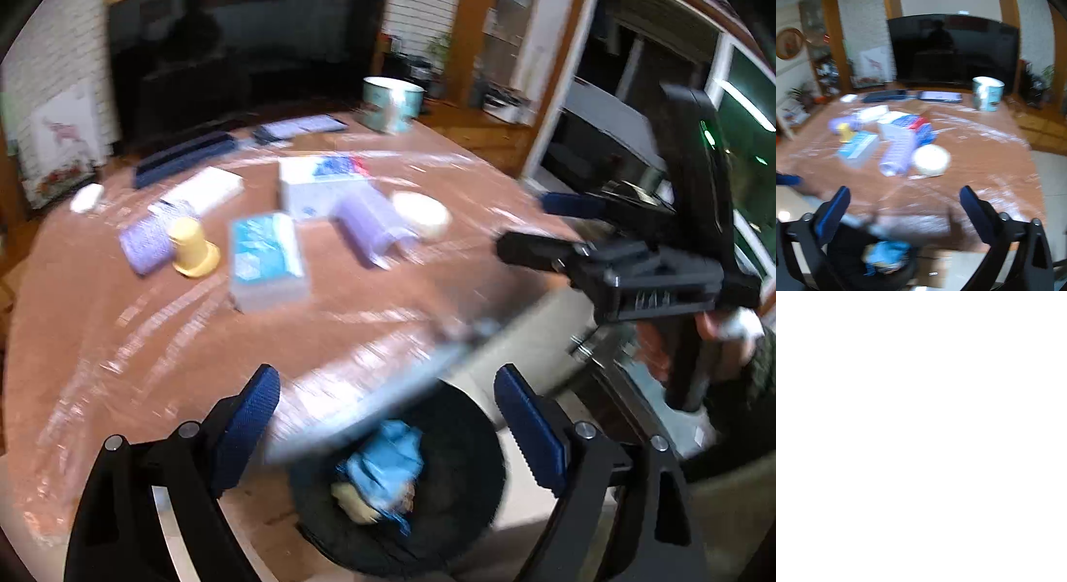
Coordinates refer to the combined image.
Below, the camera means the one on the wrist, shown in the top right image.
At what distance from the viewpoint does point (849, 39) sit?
1286 mm

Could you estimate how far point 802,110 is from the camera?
1.166 m

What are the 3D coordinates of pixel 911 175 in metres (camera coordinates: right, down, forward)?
(-0.016, 0.050, 0.222)

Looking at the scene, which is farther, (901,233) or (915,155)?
(915,155)

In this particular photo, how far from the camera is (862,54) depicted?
56.47 inches

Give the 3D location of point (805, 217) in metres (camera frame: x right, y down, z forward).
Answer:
(-0.071, 0.045, 0.054)

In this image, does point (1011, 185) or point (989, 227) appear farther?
point (1011, 185)

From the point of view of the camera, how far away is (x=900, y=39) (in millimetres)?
988

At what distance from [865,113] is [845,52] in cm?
179.2

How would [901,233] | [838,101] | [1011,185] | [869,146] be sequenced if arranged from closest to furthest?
[901,233], [1011,185], [869,146], [838,101]

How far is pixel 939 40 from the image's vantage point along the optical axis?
963 millimetres

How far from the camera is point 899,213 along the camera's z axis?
17.6 centimetres

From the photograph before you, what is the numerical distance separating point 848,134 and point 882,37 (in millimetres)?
1691

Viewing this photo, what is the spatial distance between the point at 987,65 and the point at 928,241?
138.4 cm

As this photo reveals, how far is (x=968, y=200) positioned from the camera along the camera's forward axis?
97mm

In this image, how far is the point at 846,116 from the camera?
0.395 metres

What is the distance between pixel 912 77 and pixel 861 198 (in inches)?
51.92
